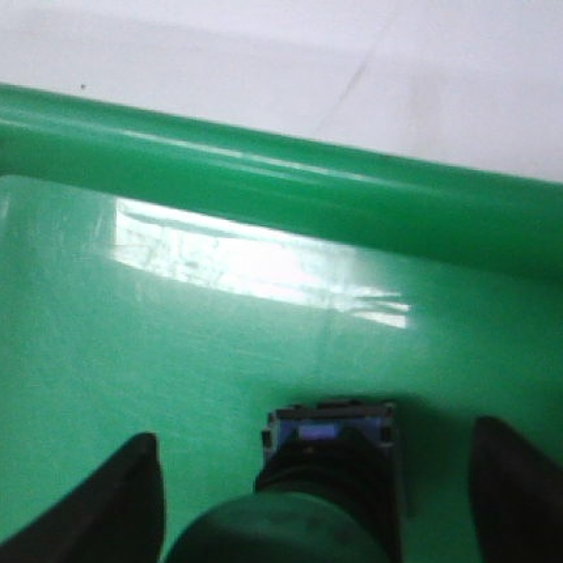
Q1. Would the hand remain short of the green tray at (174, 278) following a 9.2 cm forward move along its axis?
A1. no

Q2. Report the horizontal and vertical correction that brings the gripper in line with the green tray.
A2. 4.0 cm to the left, then 1.4 cm up

